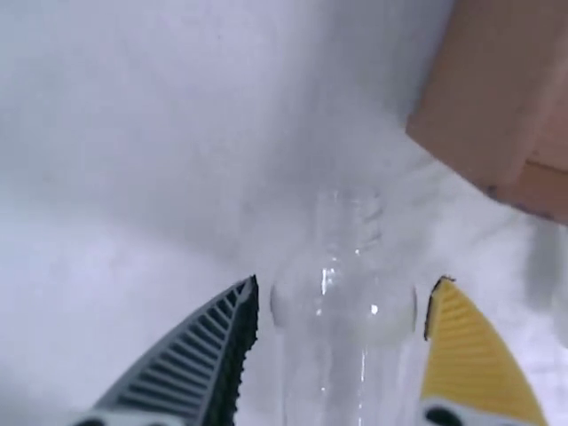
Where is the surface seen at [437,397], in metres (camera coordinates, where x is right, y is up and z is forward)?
(0.029, -0.035, 0.077)

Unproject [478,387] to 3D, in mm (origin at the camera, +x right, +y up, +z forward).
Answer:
(38, -34, 80)

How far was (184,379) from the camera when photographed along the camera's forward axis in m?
0.09

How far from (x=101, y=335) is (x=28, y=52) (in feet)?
0.35

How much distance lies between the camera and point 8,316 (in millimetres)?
159

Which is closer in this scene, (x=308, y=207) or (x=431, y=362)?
(x=431, y=362)

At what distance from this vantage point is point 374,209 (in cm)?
14.0

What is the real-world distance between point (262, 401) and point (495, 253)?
0.378ft

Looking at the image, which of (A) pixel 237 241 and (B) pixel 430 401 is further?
(A) pixel 237 241

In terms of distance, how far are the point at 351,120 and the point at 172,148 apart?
0.201 feet

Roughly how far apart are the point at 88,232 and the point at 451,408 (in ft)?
0.42

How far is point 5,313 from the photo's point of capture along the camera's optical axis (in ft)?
0.52

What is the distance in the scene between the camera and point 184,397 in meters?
0.08

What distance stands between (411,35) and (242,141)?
63 mm

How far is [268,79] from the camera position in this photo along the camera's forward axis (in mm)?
130

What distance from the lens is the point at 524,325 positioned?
6.48 inches

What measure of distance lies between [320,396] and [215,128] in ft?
0.32

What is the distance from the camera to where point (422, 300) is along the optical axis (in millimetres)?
159

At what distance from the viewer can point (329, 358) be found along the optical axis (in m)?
0.13

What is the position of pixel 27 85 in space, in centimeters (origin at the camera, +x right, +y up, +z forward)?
(-8.3, 4.1, 13.0)

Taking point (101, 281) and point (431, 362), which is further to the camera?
point (101, 281)
